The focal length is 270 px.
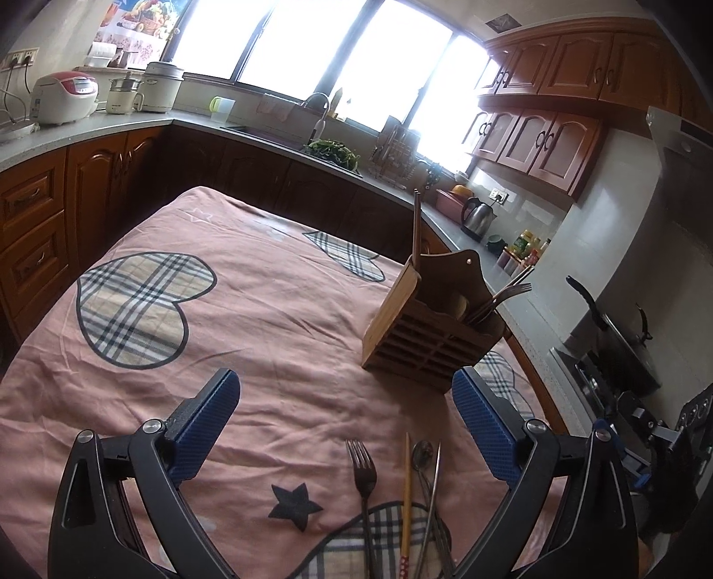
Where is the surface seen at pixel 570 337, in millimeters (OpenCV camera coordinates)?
(778, 155, 696)

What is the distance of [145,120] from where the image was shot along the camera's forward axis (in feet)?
2.72

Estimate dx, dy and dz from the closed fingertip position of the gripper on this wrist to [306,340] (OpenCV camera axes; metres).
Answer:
(-0.045, 0.026, 0.206)

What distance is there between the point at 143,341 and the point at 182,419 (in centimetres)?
20.7

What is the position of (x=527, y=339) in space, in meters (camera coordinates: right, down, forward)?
(0.461, 0.118, 0.571)

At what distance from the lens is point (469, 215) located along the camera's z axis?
1.48 metres

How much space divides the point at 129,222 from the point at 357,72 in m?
1.78

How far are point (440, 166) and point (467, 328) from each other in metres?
1.64

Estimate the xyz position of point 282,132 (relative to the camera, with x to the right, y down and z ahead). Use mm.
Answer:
(-401, -1052, 1564)

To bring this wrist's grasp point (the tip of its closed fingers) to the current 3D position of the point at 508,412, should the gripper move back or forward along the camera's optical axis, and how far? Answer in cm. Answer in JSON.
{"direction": "back", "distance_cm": 5.6}

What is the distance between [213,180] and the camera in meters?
1.22

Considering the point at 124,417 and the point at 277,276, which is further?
the point at 277,276

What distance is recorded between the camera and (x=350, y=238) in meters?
1.46

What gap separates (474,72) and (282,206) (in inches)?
71.55

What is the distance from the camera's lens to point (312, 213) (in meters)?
1.37

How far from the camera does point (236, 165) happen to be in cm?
119.4

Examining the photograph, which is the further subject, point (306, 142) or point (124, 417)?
point (306, 142)

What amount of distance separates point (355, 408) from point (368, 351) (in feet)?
0.28

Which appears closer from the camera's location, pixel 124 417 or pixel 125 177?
pixel 124 417

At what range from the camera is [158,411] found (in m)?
0.18

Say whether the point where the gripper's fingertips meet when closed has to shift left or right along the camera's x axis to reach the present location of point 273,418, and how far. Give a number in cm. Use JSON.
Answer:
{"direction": "left", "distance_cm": 6.4}

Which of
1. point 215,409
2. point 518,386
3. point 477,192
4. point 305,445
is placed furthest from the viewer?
point 477,192

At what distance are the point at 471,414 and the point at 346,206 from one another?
135.7cm

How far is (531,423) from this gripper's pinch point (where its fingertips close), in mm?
89

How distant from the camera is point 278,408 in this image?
242 millimetres

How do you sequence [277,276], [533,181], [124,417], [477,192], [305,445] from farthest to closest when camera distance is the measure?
[477,192], [533,181], [277,276], [305,445], [124,417]

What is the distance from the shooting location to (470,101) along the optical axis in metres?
1.51
